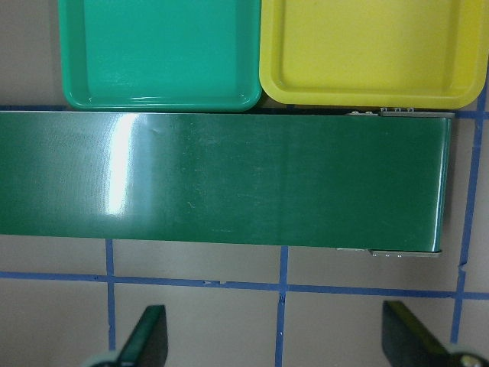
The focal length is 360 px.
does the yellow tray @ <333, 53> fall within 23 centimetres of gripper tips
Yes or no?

no

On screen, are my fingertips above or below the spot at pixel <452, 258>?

below

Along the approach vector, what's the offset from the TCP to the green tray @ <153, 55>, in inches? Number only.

12.7

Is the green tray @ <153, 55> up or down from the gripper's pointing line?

up

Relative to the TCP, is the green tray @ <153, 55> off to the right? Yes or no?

no

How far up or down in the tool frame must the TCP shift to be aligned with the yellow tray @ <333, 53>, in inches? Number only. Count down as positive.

-7.4

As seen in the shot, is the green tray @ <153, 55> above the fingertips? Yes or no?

yes

